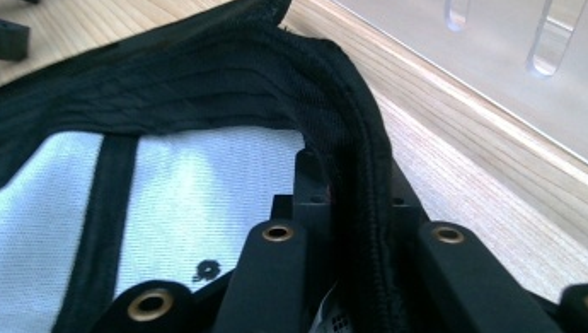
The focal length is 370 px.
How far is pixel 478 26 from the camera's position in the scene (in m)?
0.14

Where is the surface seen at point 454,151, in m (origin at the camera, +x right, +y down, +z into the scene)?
(0.067, -0.006, 0.151)

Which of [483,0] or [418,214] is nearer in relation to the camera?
[418,214]

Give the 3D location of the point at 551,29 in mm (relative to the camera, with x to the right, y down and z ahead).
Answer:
(85, -45, 117)

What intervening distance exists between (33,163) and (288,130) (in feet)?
0.39

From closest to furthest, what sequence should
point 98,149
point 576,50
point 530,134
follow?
1. point 576,50
2. point 530,134
3. point 98,149

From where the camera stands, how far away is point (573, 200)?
132mm

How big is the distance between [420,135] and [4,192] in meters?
0.19

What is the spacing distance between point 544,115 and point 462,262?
0.11 m

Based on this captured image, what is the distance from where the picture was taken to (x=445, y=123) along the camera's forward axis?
15.9 centimetres

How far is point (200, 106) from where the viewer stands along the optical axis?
17.1 centimetres

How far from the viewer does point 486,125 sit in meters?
0.15

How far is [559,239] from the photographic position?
4.93 inches

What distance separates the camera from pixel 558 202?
0.434 ft

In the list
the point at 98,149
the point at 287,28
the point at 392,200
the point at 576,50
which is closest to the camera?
the point at 392,200

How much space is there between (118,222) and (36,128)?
72 mm

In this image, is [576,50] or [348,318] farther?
[576,50]

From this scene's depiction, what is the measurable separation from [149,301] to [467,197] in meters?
0.12

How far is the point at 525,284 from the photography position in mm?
120

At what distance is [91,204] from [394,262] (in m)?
0.14

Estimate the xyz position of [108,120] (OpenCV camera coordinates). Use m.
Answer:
(-0.089, -0.022, 0.182)

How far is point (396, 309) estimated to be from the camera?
69 millimetres

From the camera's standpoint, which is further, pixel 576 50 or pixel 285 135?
pixel 285 135
